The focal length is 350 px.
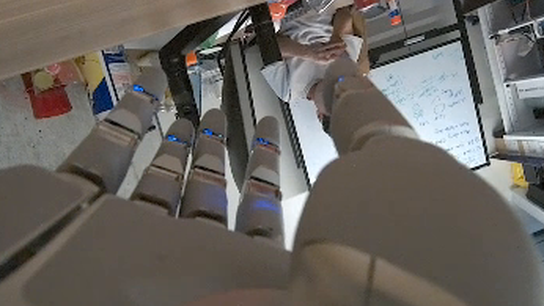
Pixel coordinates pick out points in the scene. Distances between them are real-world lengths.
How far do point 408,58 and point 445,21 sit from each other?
1.119 feet

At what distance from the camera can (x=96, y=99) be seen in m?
0.775

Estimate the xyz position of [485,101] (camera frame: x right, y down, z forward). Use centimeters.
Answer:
(145.5, -33.0, 235.3)

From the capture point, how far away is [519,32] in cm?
211.6

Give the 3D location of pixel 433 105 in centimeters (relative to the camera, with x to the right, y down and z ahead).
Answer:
(99.6, -27.2, 213.2)

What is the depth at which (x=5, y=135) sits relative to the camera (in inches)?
27.27

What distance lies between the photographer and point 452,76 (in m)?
2.119

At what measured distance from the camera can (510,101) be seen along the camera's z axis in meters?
2.280

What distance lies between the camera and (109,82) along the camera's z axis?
2.517ft

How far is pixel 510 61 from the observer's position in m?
2.226

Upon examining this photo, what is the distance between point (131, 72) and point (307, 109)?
1323mm

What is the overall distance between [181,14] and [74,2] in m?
0.149

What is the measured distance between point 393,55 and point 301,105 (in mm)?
635

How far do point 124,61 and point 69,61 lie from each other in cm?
12.1

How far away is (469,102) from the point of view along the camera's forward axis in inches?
84.53

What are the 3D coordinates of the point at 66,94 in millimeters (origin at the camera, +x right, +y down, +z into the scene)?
(-460, -122, 783)

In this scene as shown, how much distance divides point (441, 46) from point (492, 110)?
65.0cm

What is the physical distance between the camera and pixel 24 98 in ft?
2.591
